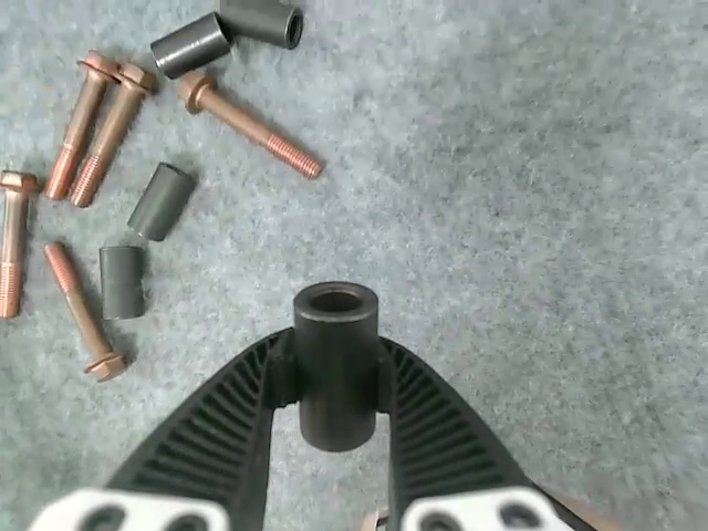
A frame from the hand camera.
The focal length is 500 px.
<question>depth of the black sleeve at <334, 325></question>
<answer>About 11.2 cm.</answer>
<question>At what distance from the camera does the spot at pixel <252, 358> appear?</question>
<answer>About 11.8 cm.</answer>
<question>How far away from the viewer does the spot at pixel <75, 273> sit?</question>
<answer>About 25.1 cm.</answer>
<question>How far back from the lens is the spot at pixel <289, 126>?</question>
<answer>About 23.6 cm.</answer>
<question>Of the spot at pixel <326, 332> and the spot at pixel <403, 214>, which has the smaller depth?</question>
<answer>The spot at pixel <326, 332>.</answer>
